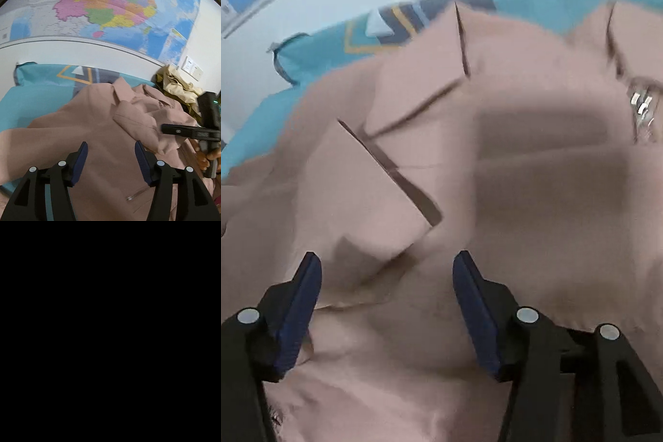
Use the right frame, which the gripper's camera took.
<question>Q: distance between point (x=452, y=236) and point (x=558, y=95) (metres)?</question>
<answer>Around 0.103 metres, point to point.</answer>
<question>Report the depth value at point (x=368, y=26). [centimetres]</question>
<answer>I'd say 31.8 centimetres.</answer>
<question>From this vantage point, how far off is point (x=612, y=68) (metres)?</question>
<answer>Depth: 0.151 metres.</answer>
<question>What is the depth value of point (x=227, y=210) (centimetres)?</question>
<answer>Depth: 21.6 centimetres.</answer>
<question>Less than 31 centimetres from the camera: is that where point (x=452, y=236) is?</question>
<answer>Yes</answer>
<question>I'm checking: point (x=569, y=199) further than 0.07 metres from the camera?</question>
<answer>Yes</answer>
